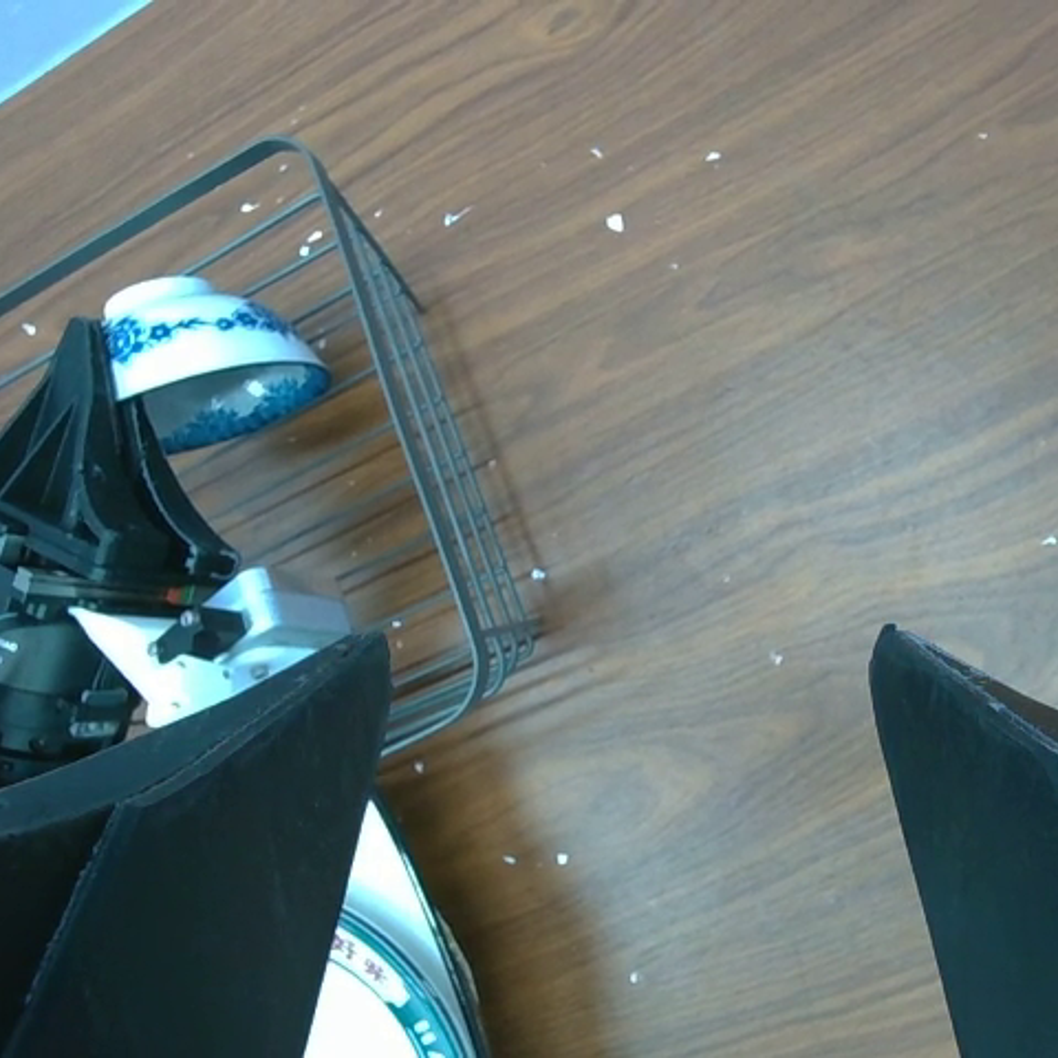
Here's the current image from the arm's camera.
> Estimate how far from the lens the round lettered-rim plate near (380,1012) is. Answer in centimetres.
36.2
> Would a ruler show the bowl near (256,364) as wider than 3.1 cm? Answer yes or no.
yes
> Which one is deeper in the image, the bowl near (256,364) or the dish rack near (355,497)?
dish rack
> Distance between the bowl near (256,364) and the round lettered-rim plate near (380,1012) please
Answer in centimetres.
27.8
